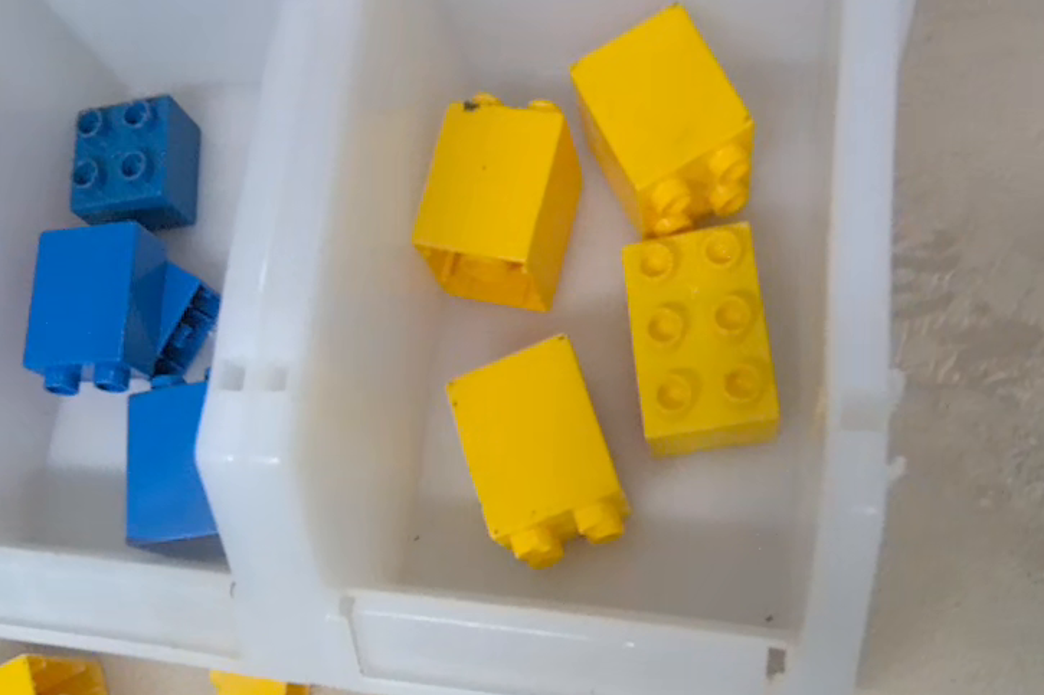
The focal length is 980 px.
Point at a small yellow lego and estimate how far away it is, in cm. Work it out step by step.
Location: (666, 115)
Endpoints: (603, 167), (735, 90)
Size in the image = sqrt((735 - 603)^2 + (167 - 90)^2) = 153 px
Actual size ≈ 3.6 cm
Depth = focal length * actual size / size in the image = 980 * 3.6 / 153 = 23.1 cm
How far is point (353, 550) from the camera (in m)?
0.225
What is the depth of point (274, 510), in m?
0.199
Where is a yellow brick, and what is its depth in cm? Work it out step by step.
Location: (530, 439)
Endpoints: (503, 358), (567, 543)
Size in the image = sqrt((567 - 503)^2 + (543 - 358)^2) = 196 px
Actual size ≈ 4.3 cm
Depth = focal length * actual size / size in the image = 980 * 4.3 / 196 = 21.5 cm
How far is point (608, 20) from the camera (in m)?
0.255
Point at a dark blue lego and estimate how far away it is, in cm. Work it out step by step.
Location: (137, 138)
Endpoints: (73, 156), (198, 163)
Size in the image = sqrt((198 - 73)^2 + (163 - 156)^2) = 125 px
Actual size ≈ 3.7 cm
Depth = focal length * actual size / size in the image = 980 * 3.7 / 125 = 29.0 cm
